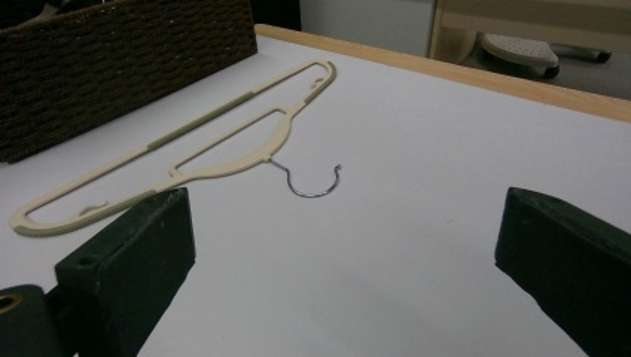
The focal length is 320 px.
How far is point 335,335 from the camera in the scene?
7.73 inches

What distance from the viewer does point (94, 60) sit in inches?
14.54

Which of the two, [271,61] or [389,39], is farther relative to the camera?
[389,39]

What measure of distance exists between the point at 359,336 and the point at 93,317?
16.7 cm

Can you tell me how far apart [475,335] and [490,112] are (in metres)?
0.26

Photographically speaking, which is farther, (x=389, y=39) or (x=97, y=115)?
(x=389, y=39)

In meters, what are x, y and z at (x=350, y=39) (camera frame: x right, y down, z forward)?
(0.182, -0.704, 1.619)

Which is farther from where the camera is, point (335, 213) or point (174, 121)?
point (174, 121)

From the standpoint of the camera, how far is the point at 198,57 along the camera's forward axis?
0.46m

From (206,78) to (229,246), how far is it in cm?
32.3

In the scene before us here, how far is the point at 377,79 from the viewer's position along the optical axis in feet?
1.43

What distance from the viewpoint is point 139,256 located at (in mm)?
69

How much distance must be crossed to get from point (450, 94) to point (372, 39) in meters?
1.30

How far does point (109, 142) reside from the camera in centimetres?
37.6

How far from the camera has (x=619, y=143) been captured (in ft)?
0.99

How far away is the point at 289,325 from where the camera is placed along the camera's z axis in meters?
0.20

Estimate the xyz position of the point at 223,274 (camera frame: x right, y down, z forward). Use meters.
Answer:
(-0.066, 0.069, 0.235)
